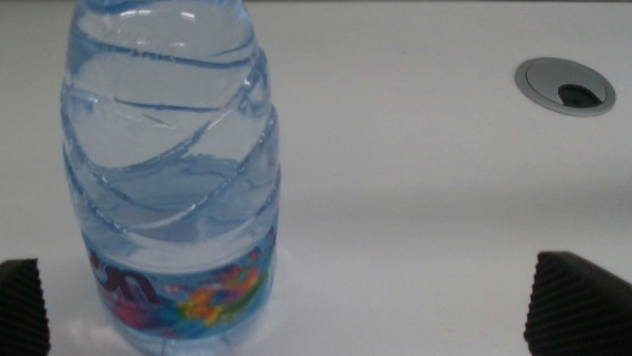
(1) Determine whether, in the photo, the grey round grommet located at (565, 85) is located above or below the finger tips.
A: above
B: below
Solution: A
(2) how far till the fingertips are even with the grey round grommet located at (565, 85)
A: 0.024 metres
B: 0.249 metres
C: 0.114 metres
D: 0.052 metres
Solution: B
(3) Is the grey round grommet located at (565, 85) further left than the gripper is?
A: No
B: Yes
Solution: A
